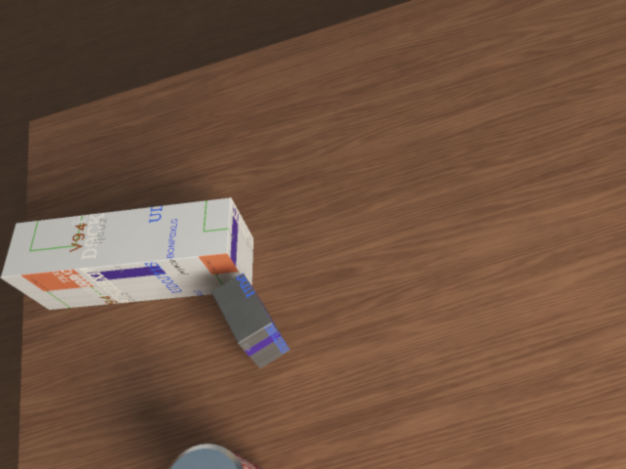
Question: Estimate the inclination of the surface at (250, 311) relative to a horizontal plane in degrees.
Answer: 0

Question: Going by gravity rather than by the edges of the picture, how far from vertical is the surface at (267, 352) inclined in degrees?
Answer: 0

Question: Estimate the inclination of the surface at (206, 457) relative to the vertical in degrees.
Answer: 90

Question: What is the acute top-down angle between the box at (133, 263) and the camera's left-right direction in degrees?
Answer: 1

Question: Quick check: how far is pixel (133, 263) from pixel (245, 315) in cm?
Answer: 13.6

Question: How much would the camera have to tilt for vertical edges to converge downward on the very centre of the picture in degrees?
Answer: 31

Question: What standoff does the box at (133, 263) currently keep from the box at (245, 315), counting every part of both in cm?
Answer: 2.2

